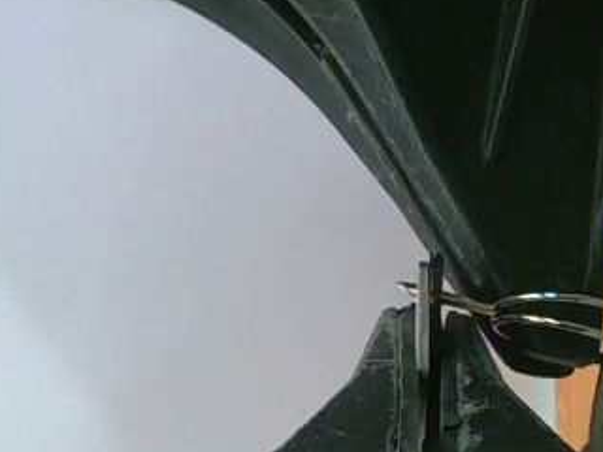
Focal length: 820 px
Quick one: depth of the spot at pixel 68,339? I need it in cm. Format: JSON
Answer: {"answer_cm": 78.1}
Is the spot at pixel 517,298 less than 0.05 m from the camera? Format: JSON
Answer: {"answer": false}
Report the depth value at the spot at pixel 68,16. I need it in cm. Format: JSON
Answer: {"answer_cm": 92.8}
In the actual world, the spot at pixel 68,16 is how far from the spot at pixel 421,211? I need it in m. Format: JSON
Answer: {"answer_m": 0.860}
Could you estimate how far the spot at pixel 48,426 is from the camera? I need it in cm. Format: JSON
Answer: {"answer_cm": 74.6}
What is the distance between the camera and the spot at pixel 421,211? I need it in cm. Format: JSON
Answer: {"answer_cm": 14.1}
